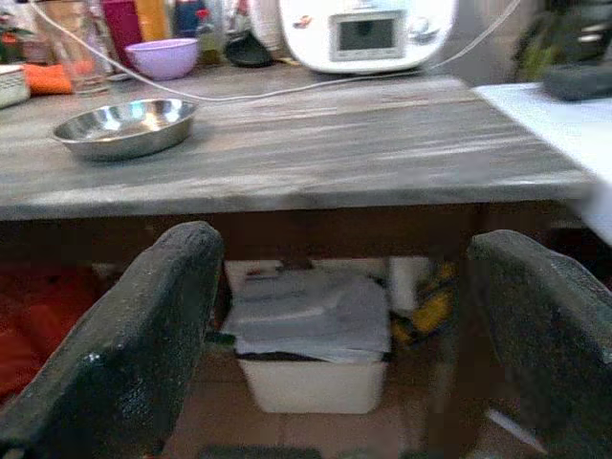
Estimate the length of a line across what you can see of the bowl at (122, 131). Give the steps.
True size ≈ 13.1 cm
Endpoints: (61, 142), (193, 119)
Size in the image = sqrt((193 - 61)^2 + (142 - 119)^2) = 134 px
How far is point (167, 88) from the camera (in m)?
0.707
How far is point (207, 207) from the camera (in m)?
0.322
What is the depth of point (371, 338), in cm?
78.9
